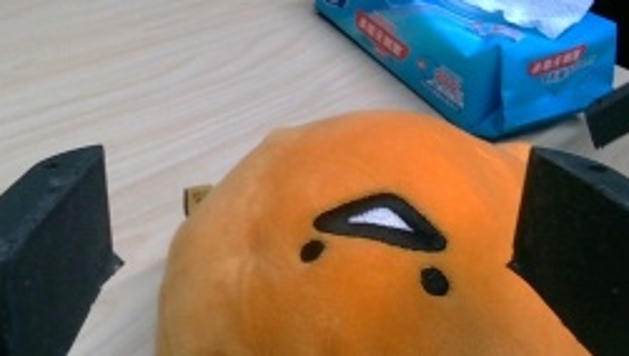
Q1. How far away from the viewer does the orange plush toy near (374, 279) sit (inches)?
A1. Around 5.0 in.

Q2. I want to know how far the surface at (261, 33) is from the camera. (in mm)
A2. Maybe 412 mm.

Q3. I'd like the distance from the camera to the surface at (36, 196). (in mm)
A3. Depth: 75 mm.

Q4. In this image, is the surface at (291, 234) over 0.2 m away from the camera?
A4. nope

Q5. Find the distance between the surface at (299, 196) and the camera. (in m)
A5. 0.141 m, roughly.

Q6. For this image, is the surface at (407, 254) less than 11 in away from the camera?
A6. yep

